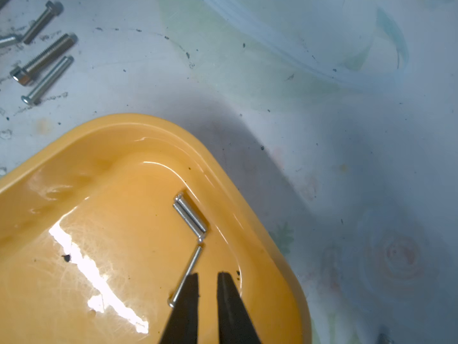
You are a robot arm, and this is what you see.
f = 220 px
Query: How far is the silver-grey metal screw seen at (30, 99) in front of your fingers, counting only the direction they point? Reply in plain English.
Result: Close to 0.099 m.
Query: For the silver-grey metal screw seen at (30, 99), what's the left/right correction for the gripper? Reply in plain English.
Result: About 0.131 m left.
Query: Based on the hand-eye camera, up or down to aim at the silver-grey metal screw seen at (30, 99)? Reply in plain English.
Result: It's up.
